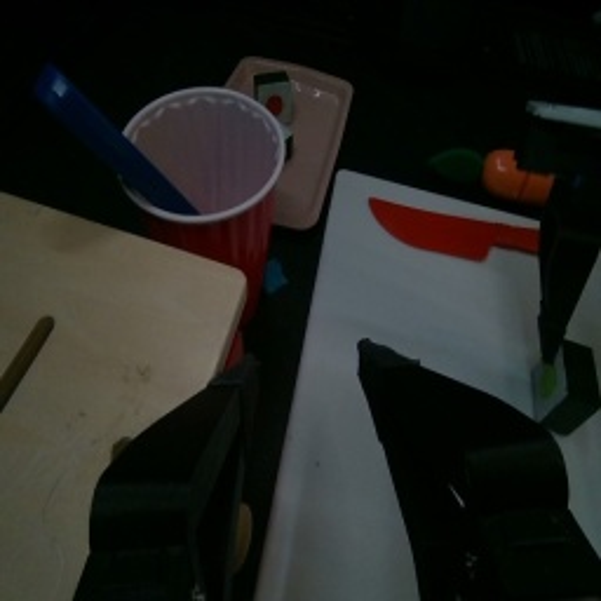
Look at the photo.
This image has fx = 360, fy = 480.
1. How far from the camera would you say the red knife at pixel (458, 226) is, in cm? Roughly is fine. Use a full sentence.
The red knife at pixel (458, 226) lies at roughly 33 cm from the camera.
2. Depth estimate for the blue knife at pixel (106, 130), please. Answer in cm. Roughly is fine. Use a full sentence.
Along the camera's viewing axis, the blue knife at pixel (106, 130) is 15 cm out.
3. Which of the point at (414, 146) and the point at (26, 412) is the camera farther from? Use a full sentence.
In terms of distance to the camera, between the point at (414, 146) and the point at (26, 412) the larger belongs to the point at (414, 146).
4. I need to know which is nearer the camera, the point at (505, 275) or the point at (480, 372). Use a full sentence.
Of the point at (505, 275) and the point at (480, 372), the camera is closer to the point at (480, 372).
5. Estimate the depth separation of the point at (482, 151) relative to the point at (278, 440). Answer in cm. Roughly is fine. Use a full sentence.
The point at (482, 151) sits deeper in the scene than the point at (278, 440), by 16 cm.
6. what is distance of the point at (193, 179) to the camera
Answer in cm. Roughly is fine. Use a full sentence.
The camera is separated from the point at (193, 179) by 25 cm.
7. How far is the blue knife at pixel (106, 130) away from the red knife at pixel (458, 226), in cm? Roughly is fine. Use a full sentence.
Taking depth into account, the blue knife at pixel (106, 130) and the red knife at pixel (458, 226) are 28 cm apart.
